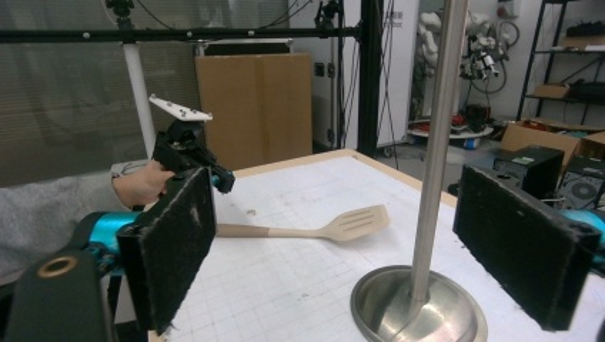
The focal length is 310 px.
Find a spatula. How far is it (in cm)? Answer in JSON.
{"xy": [361, 221], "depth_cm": 49.5}
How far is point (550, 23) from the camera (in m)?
3.160
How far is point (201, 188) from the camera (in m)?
0.092
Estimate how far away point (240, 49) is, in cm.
216.2
